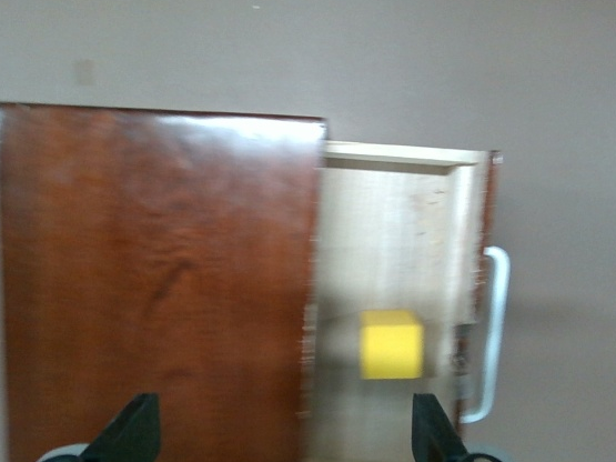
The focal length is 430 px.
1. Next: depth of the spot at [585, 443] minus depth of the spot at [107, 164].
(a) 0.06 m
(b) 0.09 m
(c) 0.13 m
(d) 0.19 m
d
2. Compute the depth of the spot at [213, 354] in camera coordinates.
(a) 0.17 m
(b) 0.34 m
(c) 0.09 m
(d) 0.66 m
b
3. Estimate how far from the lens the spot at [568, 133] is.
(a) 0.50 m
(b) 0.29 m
a
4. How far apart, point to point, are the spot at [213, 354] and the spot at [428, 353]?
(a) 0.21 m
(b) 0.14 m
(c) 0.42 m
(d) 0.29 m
a
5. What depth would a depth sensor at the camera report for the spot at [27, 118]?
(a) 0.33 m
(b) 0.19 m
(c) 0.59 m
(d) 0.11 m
a
